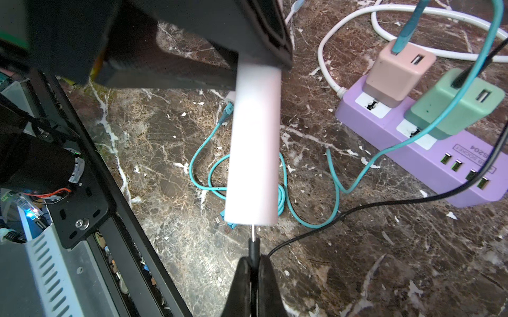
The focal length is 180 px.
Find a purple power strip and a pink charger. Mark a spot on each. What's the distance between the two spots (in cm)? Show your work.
Purple power strip: pixel (424, 171), depth ≈ 17.9 cm
Pink charger: pixel (395, 73), depth ≈ 16.0 cm
Gap across the image ≈ 9.4 cm
Depth gap = 17.9 - 16.0 = 1.9 cm
Total distance = sqrt(gap across the image^2 + depth gap^2) = sqrt(9.4^2 + 1.9^2) = 9.6 cm
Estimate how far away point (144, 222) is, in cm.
22.2
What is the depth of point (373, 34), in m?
0.265
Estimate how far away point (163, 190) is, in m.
0.233
